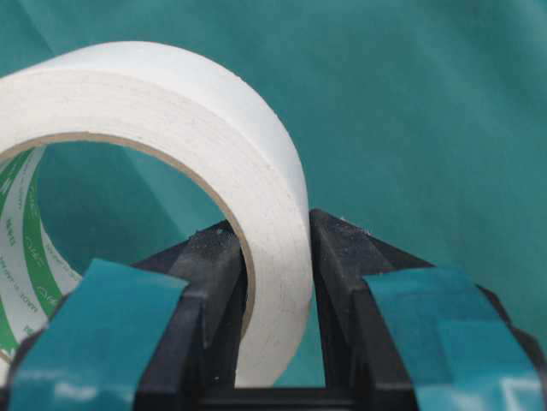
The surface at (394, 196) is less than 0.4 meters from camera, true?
Yes
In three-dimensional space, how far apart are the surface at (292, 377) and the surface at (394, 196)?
0.12 meters
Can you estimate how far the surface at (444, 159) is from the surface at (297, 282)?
0.19 meters
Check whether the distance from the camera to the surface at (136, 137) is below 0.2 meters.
Yes
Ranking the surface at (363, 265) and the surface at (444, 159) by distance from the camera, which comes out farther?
The surface at (444, 159)
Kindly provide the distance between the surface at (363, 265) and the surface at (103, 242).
0.24 meters
